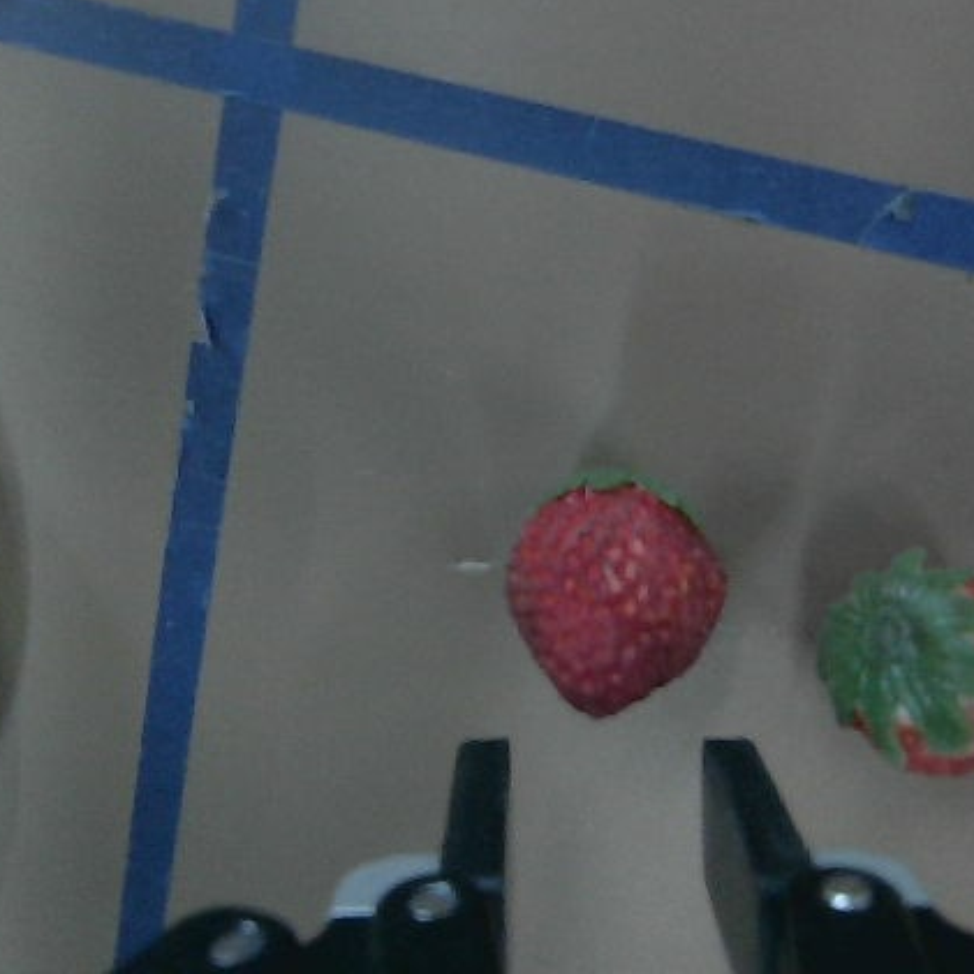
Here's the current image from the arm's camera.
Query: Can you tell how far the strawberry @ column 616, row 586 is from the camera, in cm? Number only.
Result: 15.8
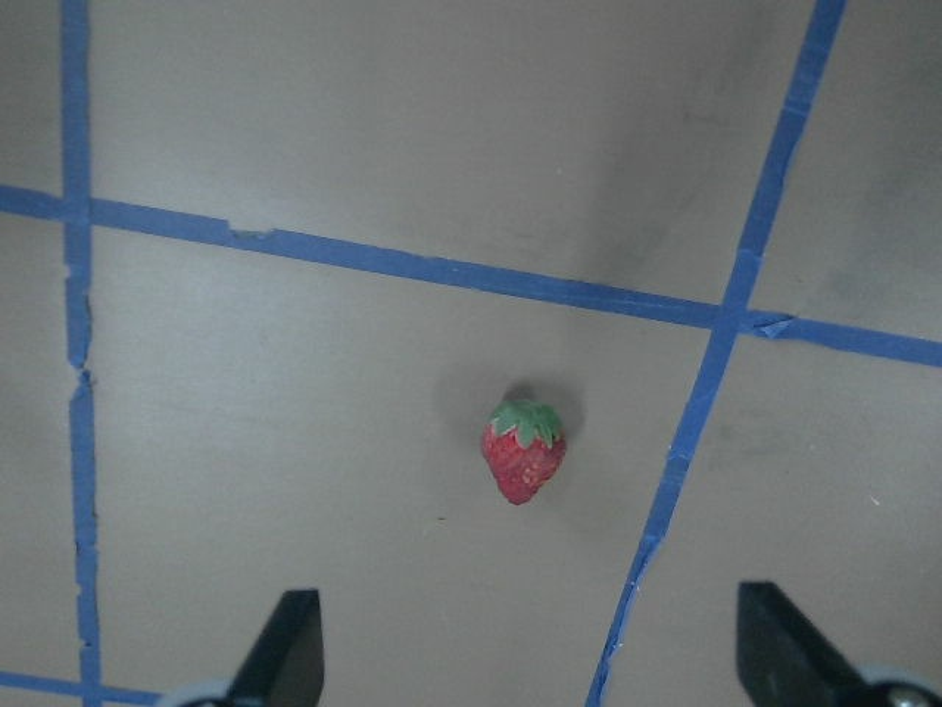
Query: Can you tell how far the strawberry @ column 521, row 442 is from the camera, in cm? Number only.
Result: 24.9
